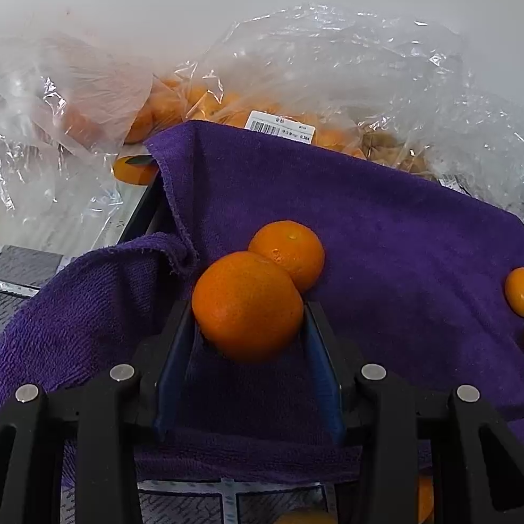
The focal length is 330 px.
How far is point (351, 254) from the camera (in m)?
0.206
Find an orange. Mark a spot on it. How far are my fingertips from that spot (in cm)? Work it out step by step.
Where the fingertips would meet: at (248, 311), depth ≈ 13.1 cm
Orange: at (247, 305), depth ≈ 10.4 cm
Forward = object depth - fingertip depth = 10.4 - 13.1 = -2.7 cm
Right of the fingertips ≈ 0.0 cm
Down from the fingertips ≈ -0.9 cm
Straight-line distance = √(forward² + right² + down²) = √((-2.7)² + 0.0² + (-0.9)²) = 2.8 cm
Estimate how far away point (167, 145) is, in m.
0.198
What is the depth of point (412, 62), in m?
0.292
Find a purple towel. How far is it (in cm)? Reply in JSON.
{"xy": [419, 257], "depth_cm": 22.0}
